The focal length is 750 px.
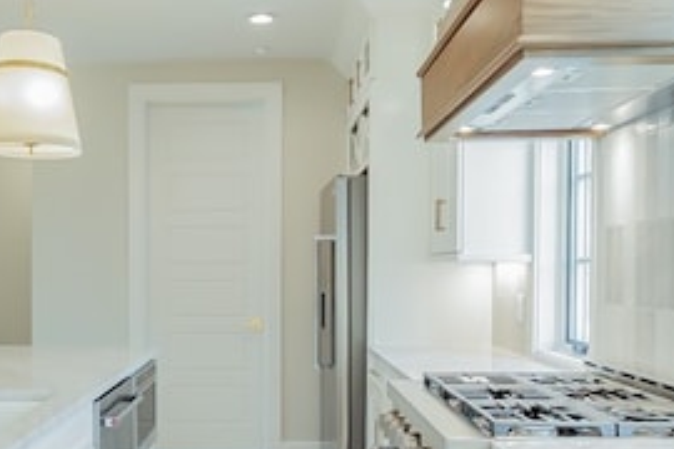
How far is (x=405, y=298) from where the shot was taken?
4.04 meters

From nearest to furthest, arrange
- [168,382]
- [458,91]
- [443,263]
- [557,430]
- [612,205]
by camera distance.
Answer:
[557,430]
[458,91]
[612,205]
[443,263]
[168,382]

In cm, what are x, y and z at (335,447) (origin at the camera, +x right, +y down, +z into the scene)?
(-2, 125, 413)

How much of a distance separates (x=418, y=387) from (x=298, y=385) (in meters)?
2.70

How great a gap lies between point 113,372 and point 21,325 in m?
4.39

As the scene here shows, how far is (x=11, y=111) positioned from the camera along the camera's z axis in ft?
8.29

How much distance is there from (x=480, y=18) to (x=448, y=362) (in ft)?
5.39

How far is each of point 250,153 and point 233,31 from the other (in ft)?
3.18

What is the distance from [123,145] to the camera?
501cm

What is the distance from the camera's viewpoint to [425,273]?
13.3ft

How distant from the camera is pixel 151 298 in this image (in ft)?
16.5

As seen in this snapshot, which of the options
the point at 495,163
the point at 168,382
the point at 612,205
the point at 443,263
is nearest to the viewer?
the point at 612,205

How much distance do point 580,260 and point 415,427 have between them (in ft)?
4.47

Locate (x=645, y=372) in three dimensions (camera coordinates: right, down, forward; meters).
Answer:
(0.89, 0.45, 2.34)

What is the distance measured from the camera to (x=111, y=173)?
4.98 m

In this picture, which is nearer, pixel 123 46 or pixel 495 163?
pixel 495 163

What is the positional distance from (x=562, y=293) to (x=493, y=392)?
121 centimetres

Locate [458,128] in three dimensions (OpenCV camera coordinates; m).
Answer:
(0.36, -0.29, 2.42)

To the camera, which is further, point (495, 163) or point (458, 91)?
point (495, 163)

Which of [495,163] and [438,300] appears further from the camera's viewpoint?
[438,300]

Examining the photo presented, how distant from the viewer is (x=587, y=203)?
318 centimetres

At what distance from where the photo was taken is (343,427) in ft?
13.0

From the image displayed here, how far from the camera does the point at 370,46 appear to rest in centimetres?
411
